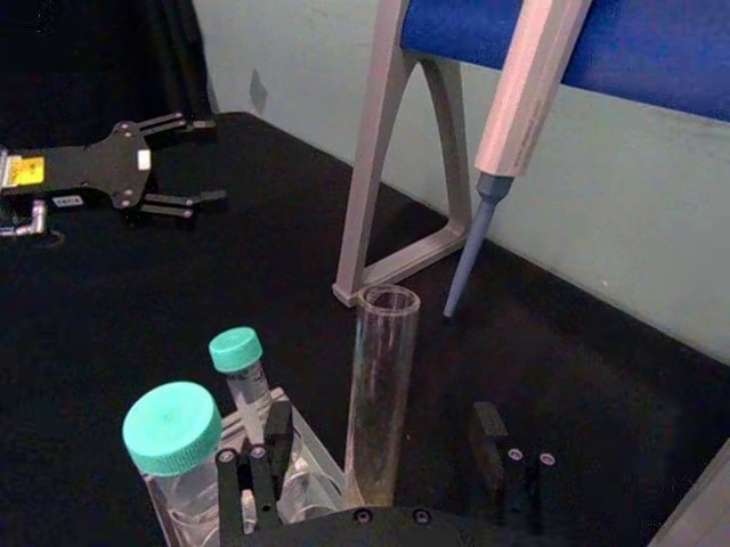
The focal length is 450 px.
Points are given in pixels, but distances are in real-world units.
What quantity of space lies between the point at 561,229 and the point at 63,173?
0.40m

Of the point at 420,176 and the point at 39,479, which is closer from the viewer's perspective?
the point at 39,479

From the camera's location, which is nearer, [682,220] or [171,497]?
[171,497]

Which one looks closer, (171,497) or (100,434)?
(171,497)

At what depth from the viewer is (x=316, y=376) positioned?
13.24 inches

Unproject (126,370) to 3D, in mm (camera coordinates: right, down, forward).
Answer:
(-183, 76, 346)

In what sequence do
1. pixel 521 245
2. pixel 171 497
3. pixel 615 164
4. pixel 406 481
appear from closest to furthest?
pixel 171 497 < pixel 406 481 < pixel 615 164 < pixel 521 245

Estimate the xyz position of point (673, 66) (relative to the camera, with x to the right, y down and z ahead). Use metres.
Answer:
(0.126, -0.084, 0.180)

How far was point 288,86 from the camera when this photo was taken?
2.214 feet

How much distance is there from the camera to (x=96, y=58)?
0.81 meters

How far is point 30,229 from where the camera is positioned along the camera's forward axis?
30.2cm

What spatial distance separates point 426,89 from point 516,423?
335mm

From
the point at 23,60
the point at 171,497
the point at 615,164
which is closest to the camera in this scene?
the point at 171,497

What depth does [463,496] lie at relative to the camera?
10.39 inches

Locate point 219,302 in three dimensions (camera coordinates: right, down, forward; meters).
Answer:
(-0.130, 0.026, 0.408)

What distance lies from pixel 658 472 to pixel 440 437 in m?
0.13

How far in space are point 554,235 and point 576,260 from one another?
2.9 cm

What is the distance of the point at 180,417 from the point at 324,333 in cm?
20.6

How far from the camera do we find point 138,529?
0.25 metres

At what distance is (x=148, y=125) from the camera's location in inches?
14.09

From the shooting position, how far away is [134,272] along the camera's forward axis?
0.45 m

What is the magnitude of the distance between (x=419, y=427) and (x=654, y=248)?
0.737 ft

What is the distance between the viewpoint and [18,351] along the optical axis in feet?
1.20
